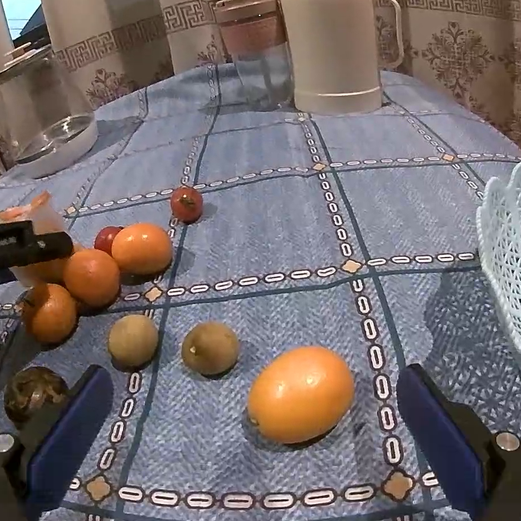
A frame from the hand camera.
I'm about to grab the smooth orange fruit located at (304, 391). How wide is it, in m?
Roughly 0.042 m.

